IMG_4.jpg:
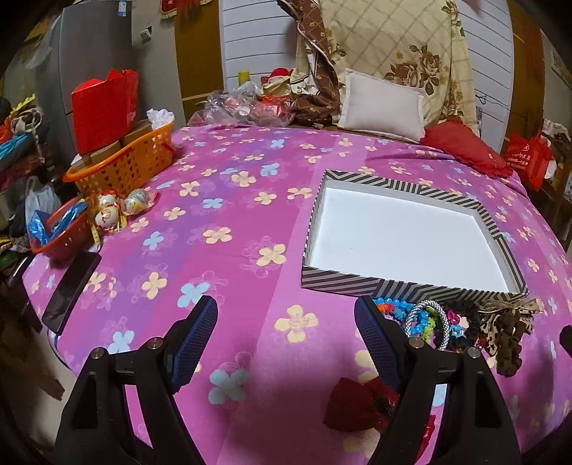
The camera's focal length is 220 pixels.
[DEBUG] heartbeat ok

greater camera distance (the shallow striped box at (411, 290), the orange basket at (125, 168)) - The orange basket
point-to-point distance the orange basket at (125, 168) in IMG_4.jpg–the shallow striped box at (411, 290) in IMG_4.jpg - 554 millimeters
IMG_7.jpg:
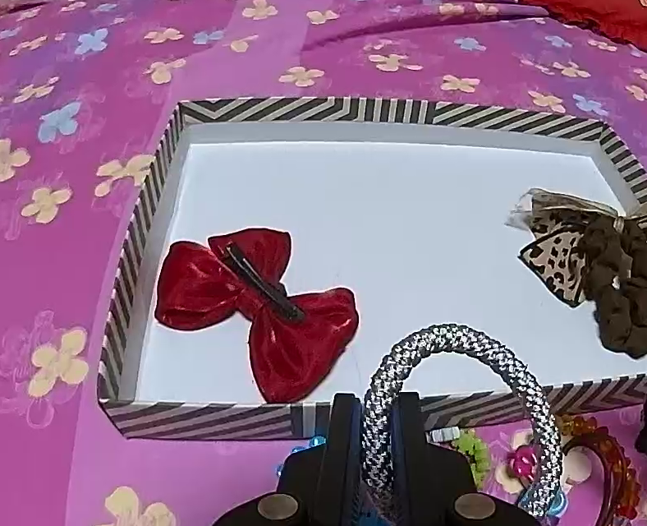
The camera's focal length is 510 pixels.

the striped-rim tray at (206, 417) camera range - 187 millimeters
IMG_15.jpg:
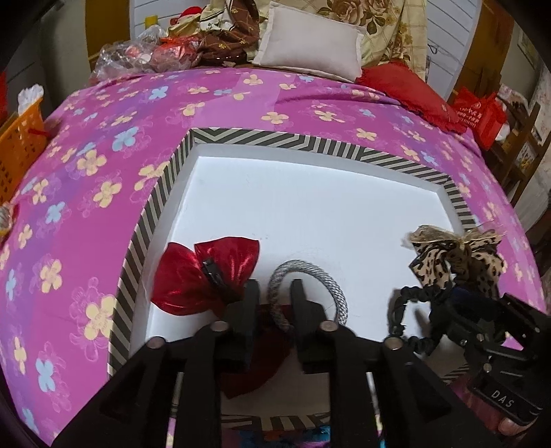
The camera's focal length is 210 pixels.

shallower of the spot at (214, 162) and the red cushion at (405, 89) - The spot at (214, 162)
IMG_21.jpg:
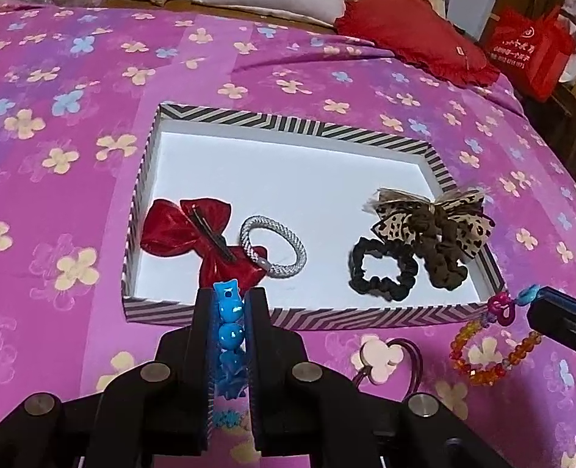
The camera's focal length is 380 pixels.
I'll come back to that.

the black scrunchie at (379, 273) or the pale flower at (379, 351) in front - The pale flower
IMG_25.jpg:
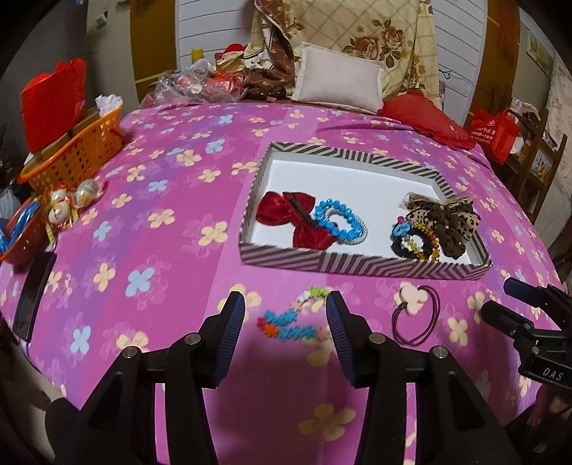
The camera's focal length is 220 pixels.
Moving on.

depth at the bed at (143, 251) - 232 millimeters
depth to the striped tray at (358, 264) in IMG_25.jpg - 207 millimeters
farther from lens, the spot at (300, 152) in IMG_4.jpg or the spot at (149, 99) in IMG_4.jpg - The spot at (149, 99) in IMG_4.jpg
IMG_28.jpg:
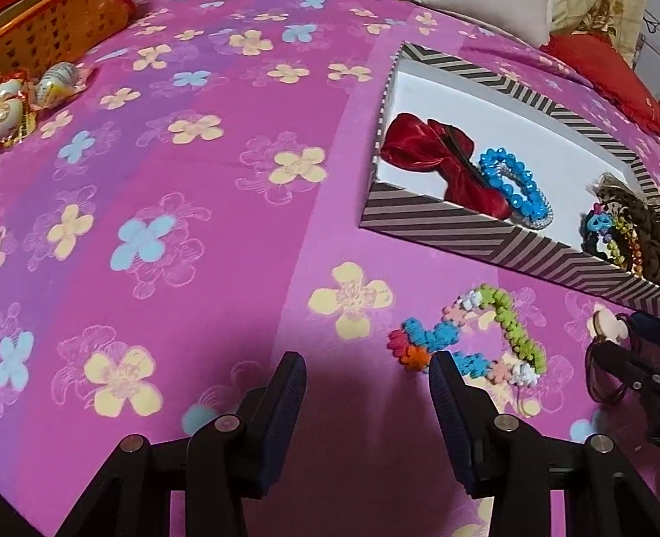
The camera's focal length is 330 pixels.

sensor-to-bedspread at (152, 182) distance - 187 millimeters
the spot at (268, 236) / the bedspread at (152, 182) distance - 91 millimeters
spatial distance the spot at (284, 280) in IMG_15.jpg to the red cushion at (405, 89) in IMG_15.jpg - 706 millimeters
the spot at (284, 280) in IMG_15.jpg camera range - 147 millimeters
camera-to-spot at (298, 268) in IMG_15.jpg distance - 151 millimeters
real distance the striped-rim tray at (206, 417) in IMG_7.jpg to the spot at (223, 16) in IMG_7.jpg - 499 millimeters
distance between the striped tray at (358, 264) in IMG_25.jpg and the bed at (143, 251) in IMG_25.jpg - 248 millimeters
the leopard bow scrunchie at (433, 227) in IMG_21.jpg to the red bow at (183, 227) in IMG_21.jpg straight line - 231 millimeters
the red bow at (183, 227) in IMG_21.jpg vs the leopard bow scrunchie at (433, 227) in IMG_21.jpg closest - The red bow
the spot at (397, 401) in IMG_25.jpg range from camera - 44 millimeters
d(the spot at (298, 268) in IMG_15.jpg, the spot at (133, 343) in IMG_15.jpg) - 125 millimeters
